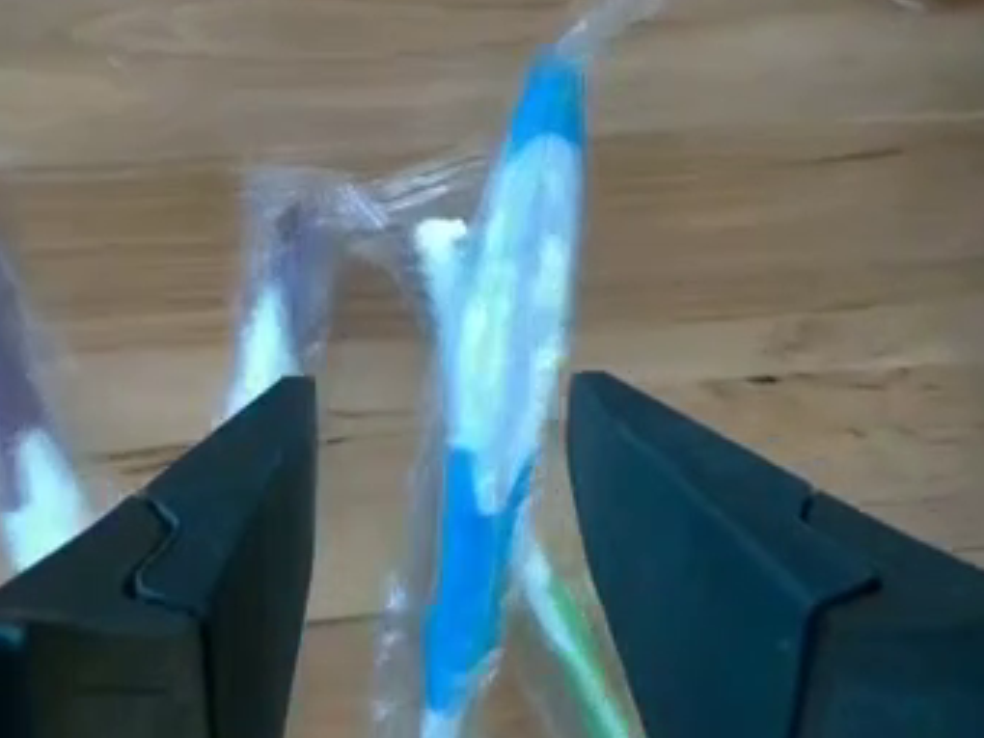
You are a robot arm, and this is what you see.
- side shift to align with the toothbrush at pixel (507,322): right by 1.0 centimeters
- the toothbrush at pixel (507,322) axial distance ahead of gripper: 3.3 centimeters
